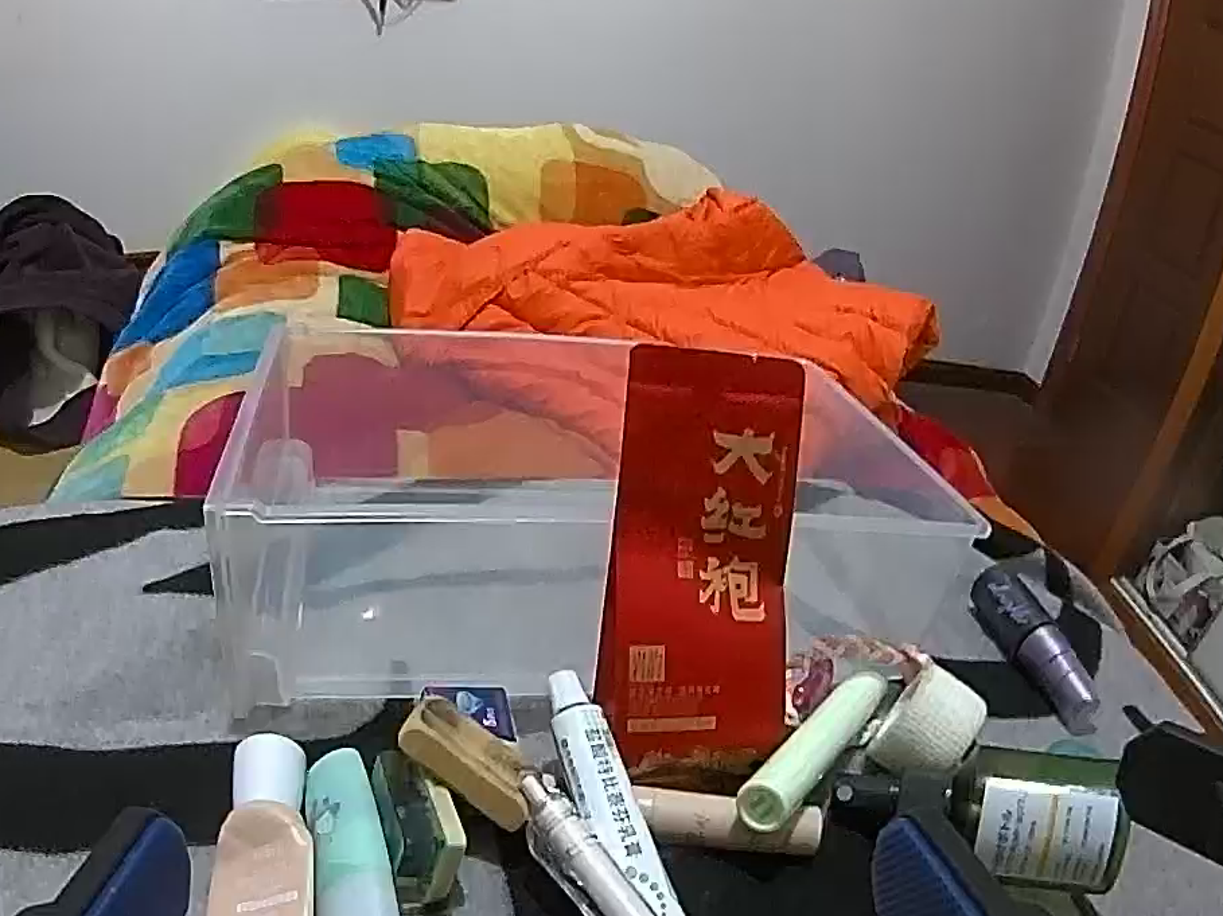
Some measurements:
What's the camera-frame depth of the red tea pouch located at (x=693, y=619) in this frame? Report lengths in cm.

Maybe 23.1 centimetres.

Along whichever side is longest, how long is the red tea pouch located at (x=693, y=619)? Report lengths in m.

I'd guess 0.117 metres.

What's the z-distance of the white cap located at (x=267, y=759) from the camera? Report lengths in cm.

21.3 centimetres, roughly.

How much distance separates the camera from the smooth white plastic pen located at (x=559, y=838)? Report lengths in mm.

Close to 197 millimetres.

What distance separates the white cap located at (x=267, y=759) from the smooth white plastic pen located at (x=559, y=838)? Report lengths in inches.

~3.2 inches

